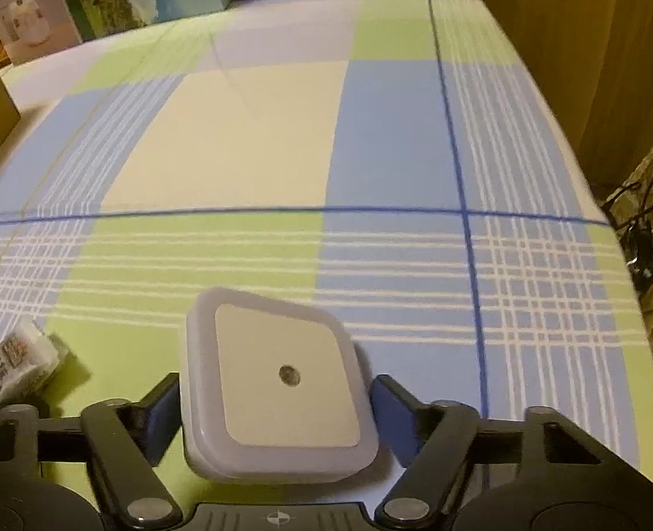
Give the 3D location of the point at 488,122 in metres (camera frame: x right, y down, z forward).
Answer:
(0.111, -0.097, 0.273)

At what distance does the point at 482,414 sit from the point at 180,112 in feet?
0.960

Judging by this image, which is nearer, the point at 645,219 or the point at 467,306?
the point at 467,306

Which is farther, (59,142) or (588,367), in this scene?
(59,142)

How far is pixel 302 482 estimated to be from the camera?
109mm

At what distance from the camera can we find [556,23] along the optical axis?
520 millimetres

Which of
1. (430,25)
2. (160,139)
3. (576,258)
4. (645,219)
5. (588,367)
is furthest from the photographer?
(645,219)

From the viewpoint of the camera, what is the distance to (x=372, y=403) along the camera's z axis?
0.430 feet

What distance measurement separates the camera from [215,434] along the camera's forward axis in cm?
9.7

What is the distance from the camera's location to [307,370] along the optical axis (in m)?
0.126

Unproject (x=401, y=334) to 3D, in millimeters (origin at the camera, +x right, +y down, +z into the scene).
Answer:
(33, 30, 188)

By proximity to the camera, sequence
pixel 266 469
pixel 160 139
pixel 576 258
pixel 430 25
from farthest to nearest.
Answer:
pixel 430 25, pixel 160 139, pixel 576 258, pixel 266 469

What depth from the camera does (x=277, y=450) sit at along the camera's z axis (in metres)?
0.103

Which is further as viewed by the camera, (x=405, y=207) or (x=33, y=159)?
(x=33, y=159)

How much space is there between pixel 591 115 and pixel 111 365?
793 millimetres

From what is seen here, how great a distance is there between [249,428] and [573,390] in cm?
14.0

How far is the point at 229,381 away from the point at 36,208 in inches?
9.95

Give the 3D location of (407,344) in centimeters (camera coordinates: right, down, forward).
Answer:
(3.5, 3.3, 18.4)

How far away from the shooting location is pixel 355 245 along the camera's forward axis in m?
0.219

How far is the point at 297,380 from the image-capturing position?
123 millimetres

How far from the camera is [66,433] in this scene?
7.7 centimetres

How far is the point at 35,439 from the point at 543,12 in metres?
0.713

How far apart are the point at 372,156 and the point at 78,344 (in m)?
0.197
